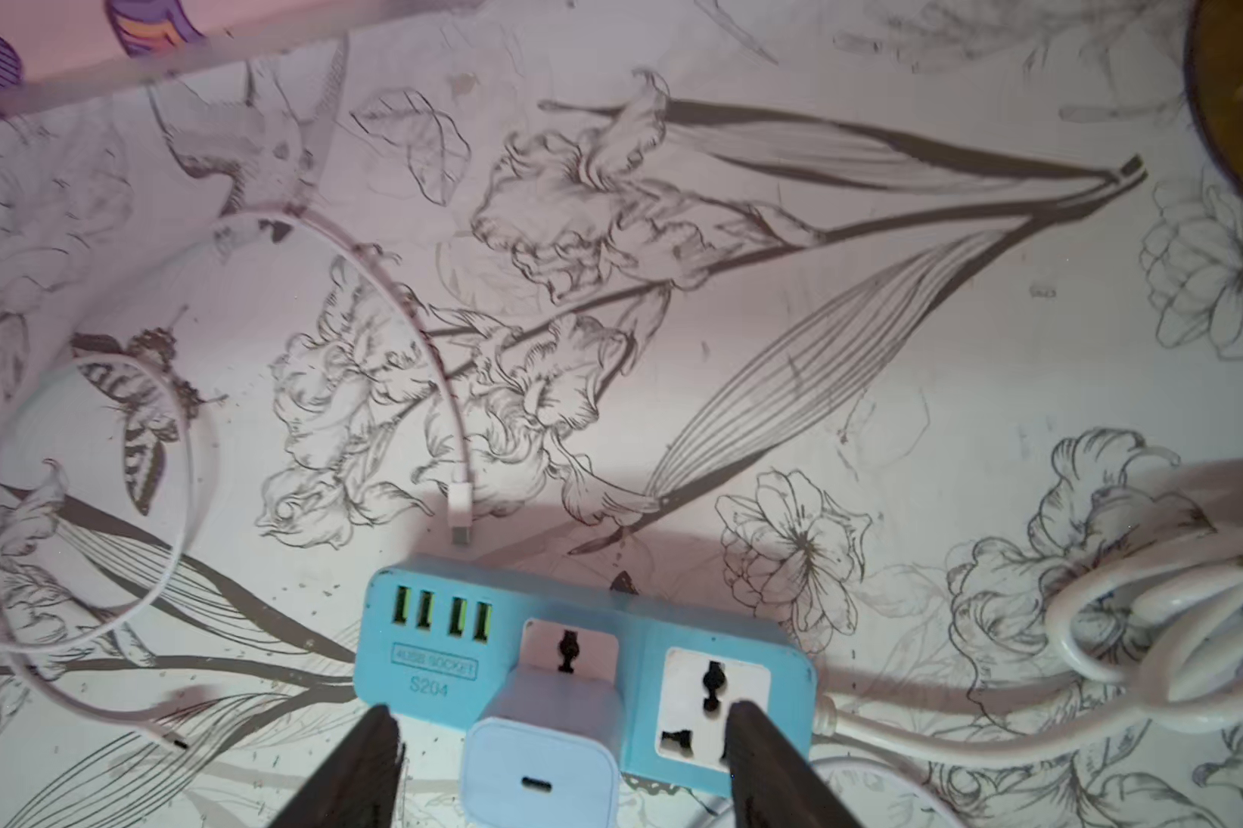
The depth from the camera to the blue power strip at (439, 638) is 18 centimeters.
